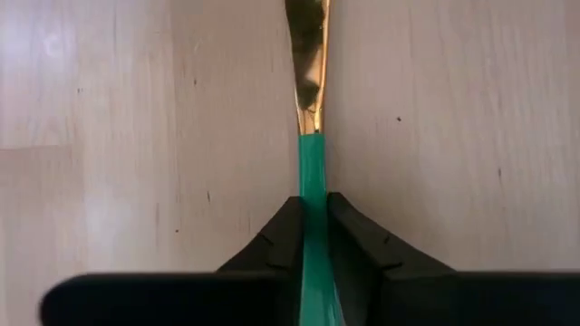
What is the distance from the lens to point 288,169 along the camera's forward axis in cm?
9.1

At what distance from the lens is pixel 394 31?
8.2 cm

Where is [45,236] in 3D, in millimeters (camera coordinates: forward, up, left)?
(113, -29, 94)

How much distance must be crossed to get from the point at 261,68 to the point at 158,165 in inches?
1.90

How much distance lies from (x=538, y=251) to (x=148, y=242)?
12.1cm

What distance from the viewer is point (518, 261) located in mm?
82

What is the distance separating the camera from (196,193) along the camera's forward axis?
9.8cm

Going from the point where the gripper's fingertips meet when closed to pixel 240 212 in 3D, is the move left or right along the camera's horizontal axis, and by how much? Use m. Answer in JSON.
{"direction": "left", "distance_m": 0.026}

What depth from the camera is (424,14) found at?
80mm

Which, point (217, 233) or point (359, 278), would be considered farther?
point (217, 233)

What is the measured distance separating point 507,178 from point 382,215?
0.115ft

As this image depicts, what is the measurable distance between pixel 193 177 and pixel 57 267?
7.0 cm

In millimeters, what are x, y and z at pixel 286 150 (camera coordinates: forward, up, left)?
(90, 3, 0)

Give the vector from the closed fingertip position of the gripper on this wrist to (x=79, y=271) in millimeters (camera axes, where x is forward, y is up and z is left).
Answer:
(2, -23, 90)

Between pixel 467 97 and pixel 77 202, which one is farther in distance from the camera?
pixel 77 202

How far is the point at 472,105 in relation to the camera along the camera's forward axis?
80 millimetres

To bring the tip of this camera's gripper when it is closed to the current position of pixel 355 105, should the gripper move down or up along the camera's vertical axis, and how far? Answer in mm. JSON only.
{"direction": "up", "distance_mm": 35}

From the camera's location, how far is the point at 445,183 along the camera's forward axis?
3.28 inches

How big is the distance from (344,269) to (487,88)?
63mm

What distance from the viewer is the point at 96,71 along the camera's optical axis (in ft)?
0.335

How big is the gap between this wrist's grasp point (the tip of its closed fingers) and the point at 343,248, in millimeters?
27

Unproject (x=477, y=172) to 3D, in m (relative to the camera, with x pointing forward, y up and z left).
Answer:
(0.081, -0.003, -0.053)

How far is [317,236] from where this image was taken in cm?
9.2

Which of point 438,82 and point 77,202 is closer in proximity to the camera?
point 438,82

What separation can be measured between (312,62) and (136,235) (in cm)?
8.5
